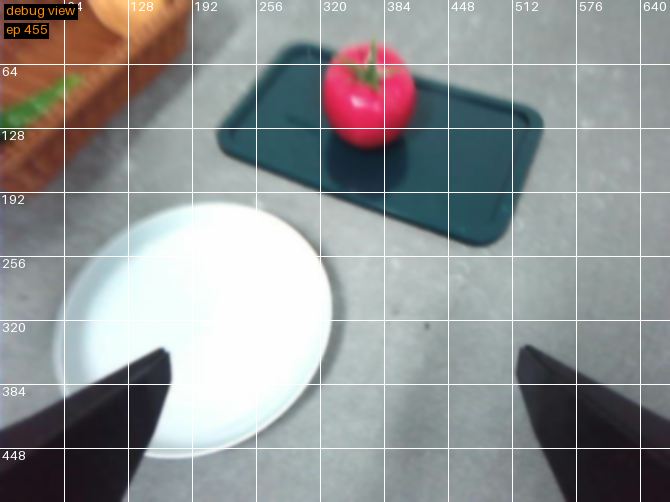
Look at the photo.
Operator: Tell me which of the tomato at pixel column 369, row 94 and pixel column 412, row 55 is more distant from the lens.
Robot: Pixel column 412, row 55 is farther.
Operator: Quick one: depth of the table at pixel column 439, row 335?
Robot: Maybe 33.4 centimeters.
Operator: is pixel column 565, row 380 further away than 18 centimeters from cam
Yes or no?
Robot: No.
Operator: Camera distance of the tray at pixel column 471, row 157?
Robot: 41.4 centimeters from the camera.
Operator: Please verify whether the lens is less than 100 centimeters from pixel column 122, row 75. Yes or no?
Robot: Yes.
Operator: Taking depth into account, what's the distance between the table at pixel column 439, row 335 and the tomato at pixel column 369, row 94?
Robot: Roughly 19.1 centimeters in a straight line.
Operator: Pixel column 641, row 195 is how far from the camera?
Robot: About 39.3 centimeters from the camera.
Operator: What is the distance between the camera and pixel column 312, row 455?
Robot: It's about 29.4 centimeters away.
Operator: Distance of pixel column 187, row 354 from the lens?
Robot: 32.6 centimeters or so.
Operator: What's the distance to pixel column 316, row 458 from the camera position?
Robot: Roughly 29.4 centimeters.
